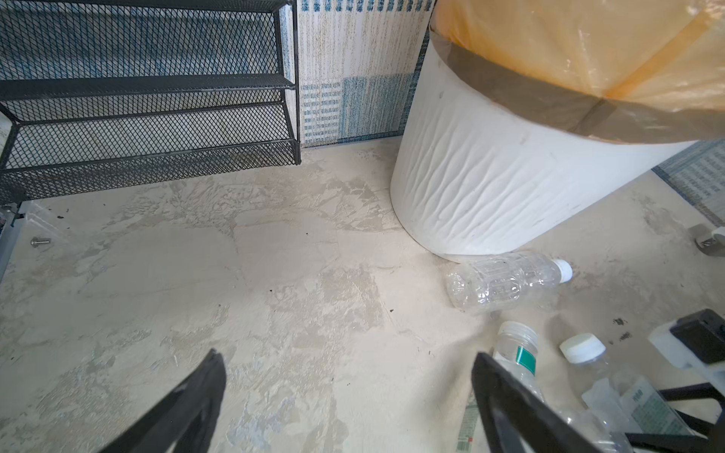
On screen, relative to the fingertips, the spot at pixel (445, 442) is lower.
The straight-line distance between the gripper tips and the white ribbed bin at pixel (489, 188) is 9 inches.
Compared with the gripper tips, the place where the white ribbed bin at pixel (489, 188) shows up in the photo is higher.
